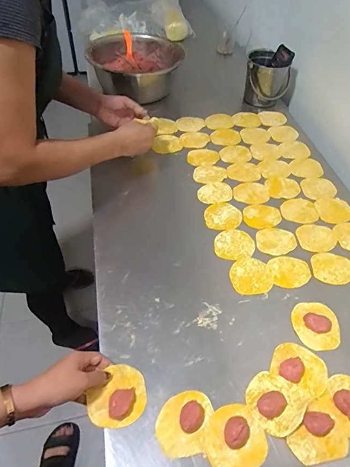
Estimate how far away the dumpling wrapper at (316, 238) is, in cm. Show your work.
Edges: (297, 238), (336, 238)
Actual size ≈ 8.4 cm
Size in pixels = 336 - 297 = 39 px
Focal length ≈ 360 px
Distance = focal length · actual size / size in pixels = 360 · 8.4 / 39 = 77.5 cm
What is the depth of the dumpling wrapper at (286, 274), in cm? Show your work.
Edges: (270, 271), (310, 271)
Actual size ≈ 7.8 cm
Size in pixels = 310 - 270 = 40 px
Distance = focal length · actual size / size in pixels = 360 · 7.8 / 40 = 70.2 cm
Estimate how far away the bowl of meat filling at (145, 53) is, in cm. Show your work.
Edges: (85, 57), (185, 57)
Actual size ≈ 30.9 cm
Size in pixels = 185 - 85 = 100 px
Distance = focal length · actual size / size in pixels = 360 · 30.9 / 100 = 111.2 cm
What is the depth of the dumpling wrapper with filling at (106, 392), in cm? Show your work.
Edges: (116, 364), (116, 428)
Actual size ≈ 9.2 cm
Size in pixels = 428 - 364 = 64 px
Distance = focal length · actual size / size in pixels = 360 · 9.2 / 64 = 51.7 cm
